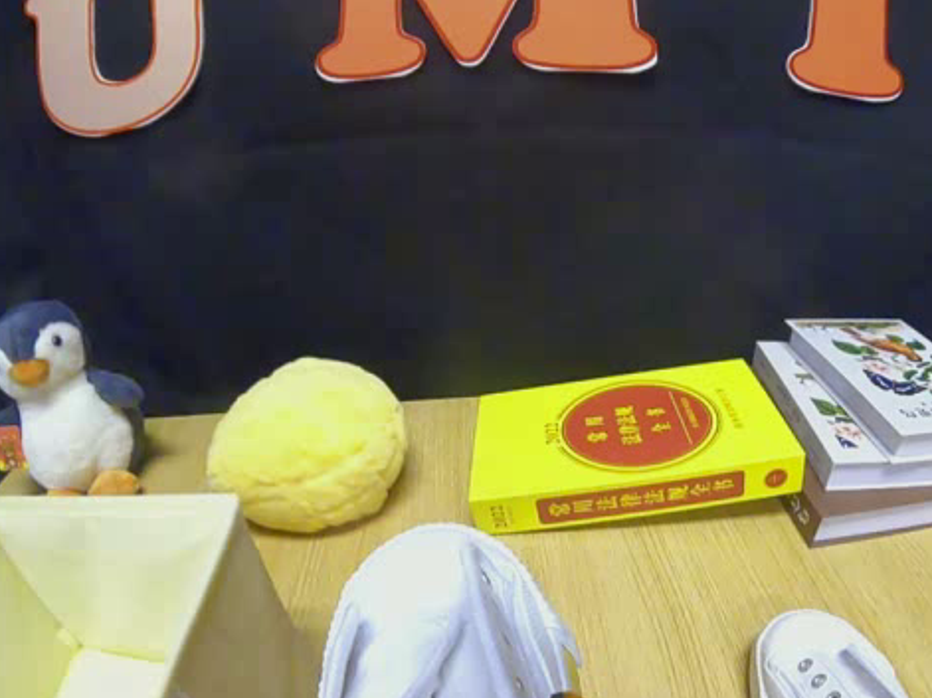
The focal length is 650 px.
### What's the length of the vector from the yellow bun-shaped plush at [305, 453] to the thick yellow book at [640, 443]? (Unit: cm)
25.8 centimetres

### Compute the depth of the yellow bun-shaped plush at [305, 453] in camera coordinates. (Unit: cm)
45.5 centimetres

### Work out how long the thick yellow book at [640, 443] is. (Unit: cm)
26.0 centimetres

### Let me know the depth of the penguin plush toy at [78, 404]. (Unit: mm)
509 millimetres

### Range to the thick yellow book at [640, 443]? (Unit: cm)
51.1 centimetres

